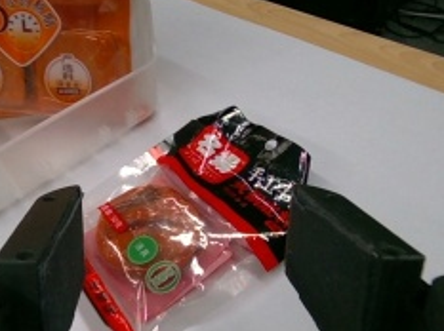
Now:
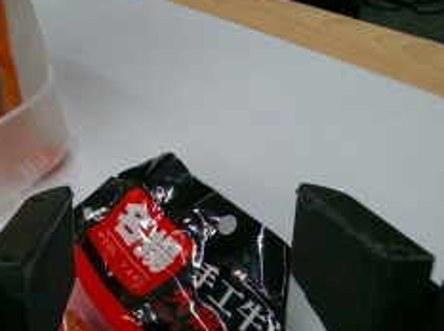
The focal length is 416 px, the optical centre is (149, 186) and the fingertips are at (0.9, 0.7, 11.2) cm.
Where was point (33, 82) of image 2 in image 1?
[142, 58]
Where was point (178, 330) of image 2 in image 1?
[239, 200]
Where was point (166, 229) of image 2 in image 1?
[230, 149]
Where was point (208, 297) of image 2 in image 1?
[258, 184]
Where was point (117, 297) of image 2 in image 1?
[200, 185]
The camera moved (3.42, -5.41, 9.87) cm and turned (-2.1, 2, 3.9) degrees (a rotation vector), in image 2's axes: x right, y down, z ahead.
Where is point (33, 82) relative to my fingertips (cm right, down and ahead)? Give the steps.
In image 1: (142, 58)
Lens distortion: small
Without the rotation = (142, 58) rotated by (2.1, -2, -3.9) degrees = (118, 42)
Parallax in x = 118 - 33 = 85 px
Pixels from centre = 118 - 149 = -31 px
Depth = (focal length × move right - pixels from centre × move ahead) / parallax = (416 × 3.42 - (-31) × 9.87) / 85 = (1422.72 - (-305.97)) / 85 = 1728.69 / 85 = 20.3 cm
Right of the camera = (x - centre x) × depth / focal length = (33 - 149) × 20.3 / 416 = -5.7 cm
Down from the camera = (y - centre y) × depth / focal length = (82 - 186) × 20.3 / 416 = -5.1 cm
From the fingertips = (right, down, depth) - fingertips = (-5.7, -5.1, 20.3) - (0.9, 0.7, 11.2) = (-6.6, -5.8, 9.1) cm
Between the fingers? no
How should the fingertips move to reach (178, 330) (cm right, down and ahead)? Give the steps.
In image 1: (239, 200)
Lens distortion: small
Without the rotation = (239, 200) rotated by (2.1, -2, -3.9) degrees = (224, 179)
Parallax in y = 179 - 330 = -151 px
Pixels from centre = 179 - 186 = -7 px
Depth = (focal length × move down - pixels from centre × move ahead) / parallax = (416 × (-5.41) - (-7) × 9.87) / (-151) = (-2250.56 - (-69.09)) / (-151) = -2181.47 / (-151) = 14.4 cm
Right of the camera = (x - centre x) × depth / focal length = (178 - 149) × 14.4 / 416 = 1.0 cm
Down from the camera = (y - centre y) × depth / focal length = (330 - 186) × 14.4 / 416 = 5.0 cm
From the fingertips = (right, down, depth) - fingertips = (1.0, 5.0, 14.4) - (0.9, 0.7, 11.2) = (0.1, 4.3, 3.2) cm
Between the fingers? no
